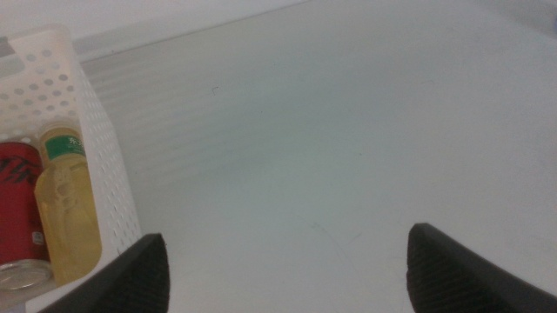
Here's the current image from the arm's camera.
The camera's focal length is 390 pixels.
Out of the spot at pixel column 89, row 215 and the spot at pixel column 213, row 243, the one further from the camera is the spot at pixel column 213, row 243.
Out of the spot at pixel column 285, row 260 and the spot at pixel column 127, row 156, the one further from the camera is the spot at pixel column 127, row 156.
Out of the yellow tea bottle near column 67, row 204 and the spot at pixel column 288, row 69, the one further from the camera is the spot at pixel column 288, row 69.
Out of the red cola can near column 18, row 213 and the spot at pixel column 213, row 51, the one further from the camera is the spot at pixel column 213, row 51.
